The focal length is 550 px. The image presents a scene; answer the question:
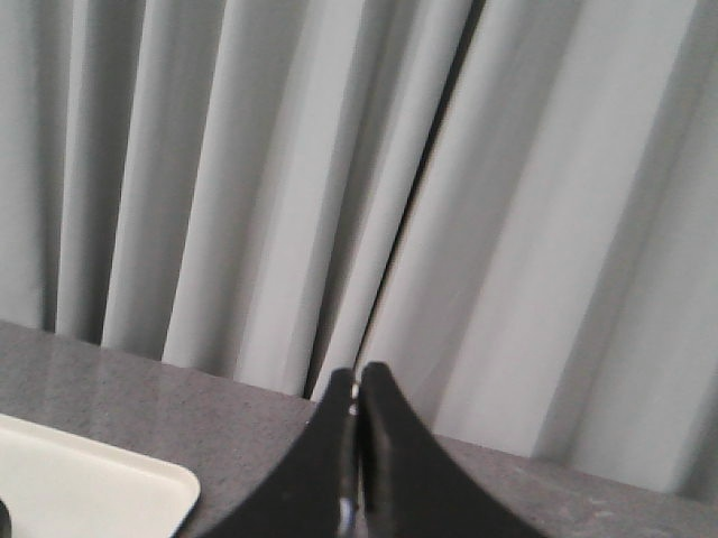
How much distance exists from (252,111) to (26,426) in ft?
1.302

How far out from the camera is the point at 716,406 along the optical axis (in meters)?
0.655

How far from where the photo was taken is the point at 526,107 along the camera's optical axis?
63.7cm

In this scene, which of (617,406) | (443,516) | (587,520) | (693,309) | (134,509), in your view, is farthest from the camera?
(617,406)

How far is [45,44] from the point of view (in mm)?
657

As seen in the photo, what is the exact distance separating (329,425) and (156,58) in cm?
64.1

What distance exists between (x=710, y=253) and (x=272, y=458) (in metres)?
0.529

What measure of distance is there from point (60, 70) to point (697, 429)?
0.871m

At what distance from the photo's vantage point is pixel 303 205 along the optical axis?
0.645 m

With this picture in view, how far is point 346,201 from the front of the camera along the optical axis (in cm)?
67.2

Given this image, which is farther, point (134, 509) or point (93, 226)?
point (93, 226)

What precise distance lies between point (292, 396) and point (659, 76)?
0.544 metres

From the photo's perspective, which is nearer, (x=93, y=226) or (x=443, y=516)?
(x=443, y=516)

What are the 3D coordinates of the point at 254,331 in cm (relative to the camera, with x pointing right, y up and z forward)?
(-12.9, -9.5, 70.2)

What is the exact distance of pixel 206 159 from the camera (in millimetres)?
637

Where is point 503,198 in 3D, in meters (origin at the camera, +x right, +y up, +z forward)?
(0.177, 0.069, 0.664)

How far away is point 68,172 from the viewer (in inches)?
26.06

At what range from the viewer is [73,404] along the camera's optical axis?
579 mm

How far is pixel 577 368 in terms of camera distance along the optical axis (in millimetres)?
664

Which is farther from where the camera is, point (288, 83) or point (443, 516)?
point (288, 83)

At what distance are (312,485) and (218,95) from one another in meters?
0.603

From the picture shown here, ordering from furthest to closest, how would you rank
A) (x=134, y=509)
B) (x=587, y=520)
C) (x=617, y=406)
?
(x=617, y=406) → (x=587, y=520) → (x=134, y=509)

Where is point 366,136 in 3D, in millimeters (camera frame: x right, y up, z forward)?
(13, 143, 658)
